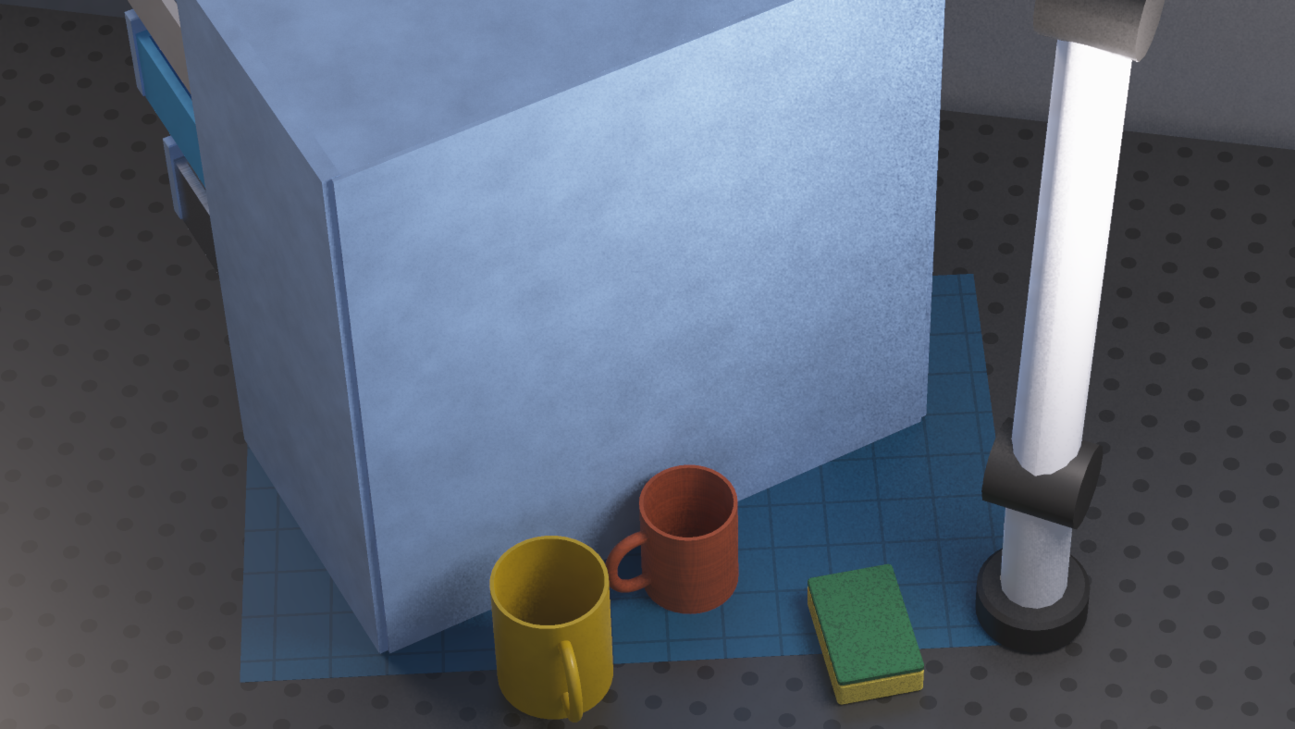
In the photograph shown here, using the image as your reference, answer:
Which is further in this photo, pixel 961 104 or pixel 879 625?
pixel 961 104

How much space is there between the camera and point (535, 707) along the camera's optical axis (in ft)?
9.512

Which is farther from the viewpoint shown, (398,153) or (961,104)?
(961,104)

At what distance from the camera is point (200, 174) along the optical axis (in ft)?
9.797

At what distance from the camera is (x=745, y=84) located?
2.711m

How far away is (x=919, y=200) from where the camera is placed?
2.899m

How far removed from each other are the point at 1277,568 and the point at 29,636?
0.957 m

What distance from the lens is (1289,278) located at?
3187mm

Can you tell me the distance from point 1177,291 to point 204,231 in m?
0.792

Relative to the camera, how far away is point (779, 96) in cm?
273.8

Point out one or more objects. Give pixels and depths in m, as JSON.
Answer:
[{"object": "sponge", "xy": [865, 634], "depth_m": 2.915}]

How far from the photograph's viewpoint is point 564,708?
2.879 metres

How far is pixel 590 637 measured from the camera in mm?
2852

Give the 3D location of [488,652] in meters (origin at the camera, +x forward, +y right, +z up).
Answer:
(2.950, -0.120, -0.218)

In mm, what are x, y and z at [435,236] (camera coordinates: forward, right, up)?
(2657, -145, 87)

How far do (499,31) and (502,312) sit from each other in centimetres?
20.8

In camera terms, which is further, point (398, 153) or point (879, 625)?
point (879, 625)

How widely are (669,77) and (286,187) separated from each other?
0.273 meters
